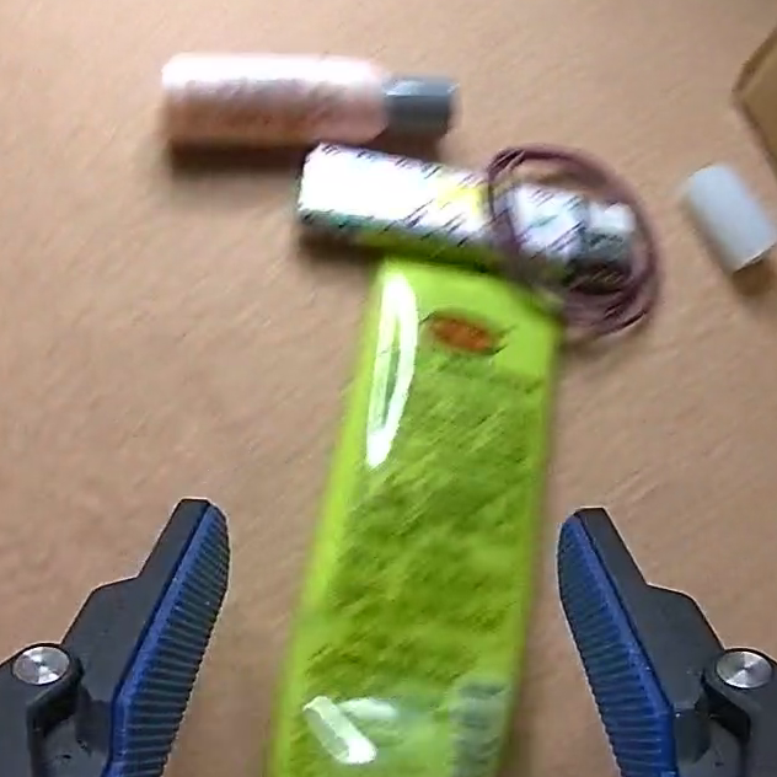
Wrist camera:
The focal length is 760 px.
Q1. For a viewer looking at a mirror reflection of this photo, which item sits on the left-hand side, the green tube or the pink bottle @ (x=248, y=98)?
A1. The green tube

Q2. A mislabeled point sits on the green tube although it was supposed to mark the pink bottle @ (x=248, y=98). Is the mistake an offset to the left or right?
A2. Right

